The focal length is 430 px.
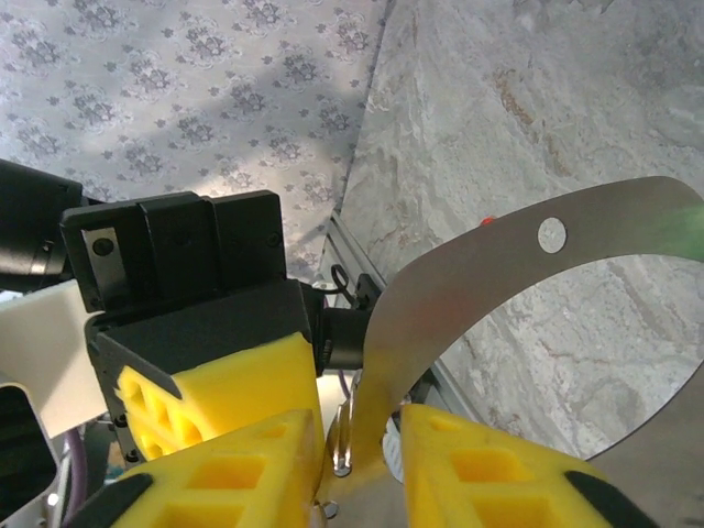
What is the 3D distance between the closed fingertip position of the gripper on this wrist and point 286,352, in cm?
2.5

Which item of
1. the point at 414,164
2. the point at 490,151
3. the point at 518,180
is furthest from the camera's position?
the point at 414,164

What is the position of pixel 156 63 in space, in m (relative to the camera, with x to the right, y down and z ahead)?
(-0.261, -0.267, 0.564)

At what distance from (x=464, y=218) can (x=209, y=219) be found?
24.0 cm

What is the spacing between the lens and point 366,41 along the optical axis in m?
0.619

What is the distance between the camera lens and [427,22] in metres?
0.447

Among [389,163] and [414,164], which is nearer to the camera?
[414,164]

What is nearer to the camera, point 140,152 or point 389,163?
point 389,163

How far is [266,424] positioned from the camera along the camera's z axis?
0.269ft

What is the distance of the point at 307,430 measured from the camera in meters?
0.086

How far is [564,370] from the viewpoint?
0.230 meters

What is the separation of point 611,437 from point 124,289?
217 mm

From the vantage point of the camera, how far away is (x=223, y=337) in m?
0.110

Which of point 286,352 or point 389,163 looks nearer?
point 286,352

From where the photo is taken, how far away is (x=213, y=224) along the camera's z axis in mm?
142

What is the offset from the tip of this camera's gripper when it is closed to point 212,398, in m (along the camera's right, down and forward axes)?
(-0.032, -0.006, 0.002)

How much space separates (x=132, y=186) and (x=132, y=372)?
593mm

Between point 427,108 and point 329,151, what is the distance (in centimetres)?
27.4

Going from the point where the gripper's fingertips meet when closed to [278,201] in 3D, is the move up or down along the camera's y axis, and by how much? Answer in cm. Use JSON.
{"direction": "up", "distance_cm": 5.7}

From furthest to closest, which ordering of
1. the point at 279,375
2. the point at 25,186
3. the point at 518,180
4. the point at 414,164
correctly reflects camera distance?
the point at 414,164 → the point at 518,180 → the point at 25,186 → the point at 279,375

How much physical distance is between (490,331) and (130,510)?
10.52 inches

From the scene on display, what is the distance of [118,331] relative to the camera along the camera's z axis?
0.372 ft

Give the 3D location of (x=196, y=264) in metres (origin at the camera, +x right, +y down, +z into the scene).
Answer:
(-0.053, 0.000, 0.144)

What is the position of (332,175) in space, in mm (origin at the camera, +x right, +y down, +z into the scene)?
(-33, -143, 690)

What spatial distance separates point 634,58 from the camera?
0.695ft

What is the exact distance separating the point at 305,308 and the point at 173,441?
0.160 ft

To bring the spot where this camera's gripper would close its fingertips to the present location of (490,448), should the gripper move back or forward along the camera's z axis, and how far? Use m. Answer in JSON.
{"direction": "back", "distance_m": 0.022}
